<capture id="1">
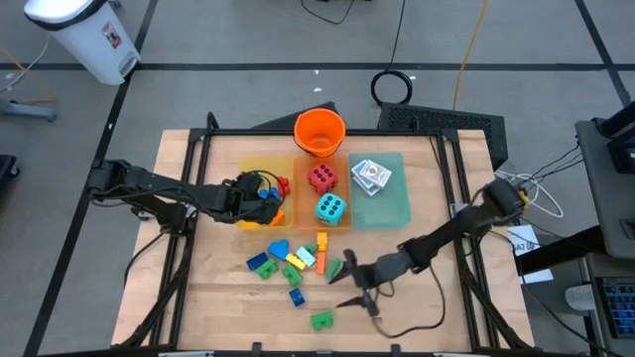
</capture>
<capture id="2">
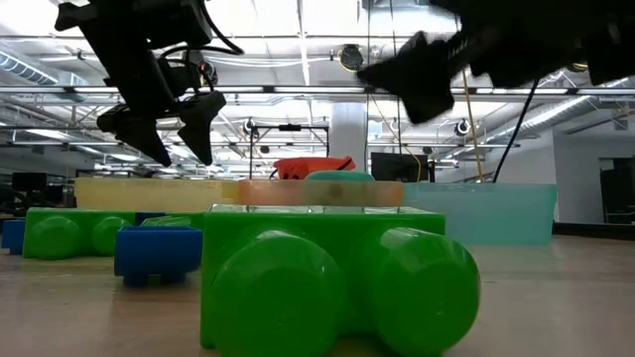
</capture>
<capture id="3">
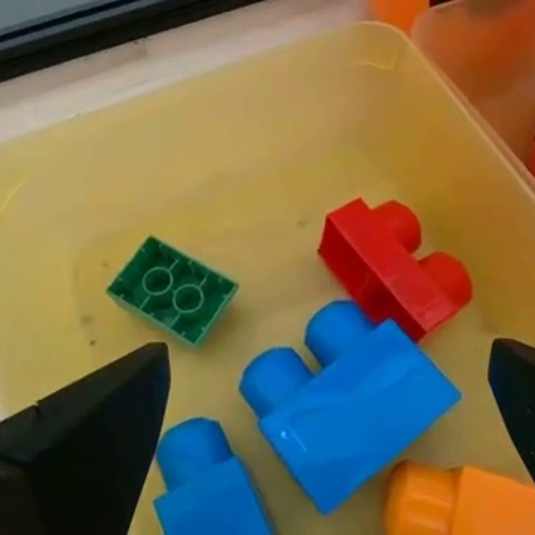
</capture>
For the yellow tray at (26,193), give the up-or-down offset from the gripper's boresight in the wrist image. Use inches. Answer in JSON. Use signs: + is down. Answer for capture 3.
{"down_in": -0.7}
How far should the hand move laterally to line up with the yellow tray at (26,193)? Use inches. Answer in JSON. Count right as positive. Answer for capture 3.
{"right_in": -4.7}
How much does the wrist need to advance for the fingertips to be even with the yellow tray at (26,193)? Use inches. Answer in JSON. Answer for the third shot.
{"result_in": 4.2}
